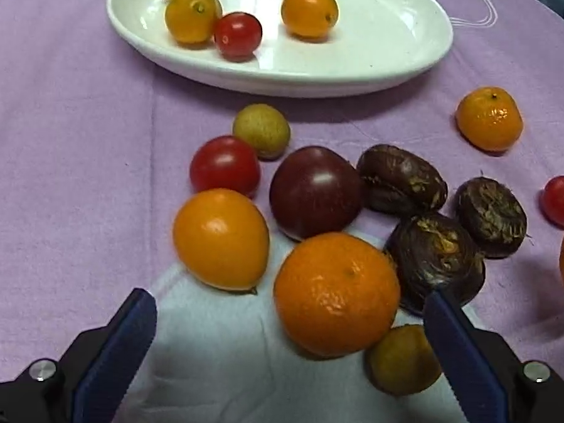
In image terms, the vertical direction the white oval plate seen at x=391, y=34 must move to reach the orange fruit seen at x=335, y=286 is down.
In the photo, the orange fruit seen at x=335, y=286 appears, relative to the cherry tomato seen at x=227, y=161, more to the right.
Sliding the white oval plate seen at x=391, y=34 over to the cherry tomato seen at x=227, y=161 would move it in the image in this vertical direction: down.
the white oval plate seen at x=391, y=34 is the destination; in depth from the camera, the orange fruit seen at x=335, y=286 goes farther
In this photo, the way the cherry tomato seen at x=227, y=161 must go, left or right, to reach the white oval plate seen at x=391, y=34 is right.
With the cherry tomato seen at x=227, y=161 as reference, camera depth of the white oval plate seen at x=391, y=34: farther.
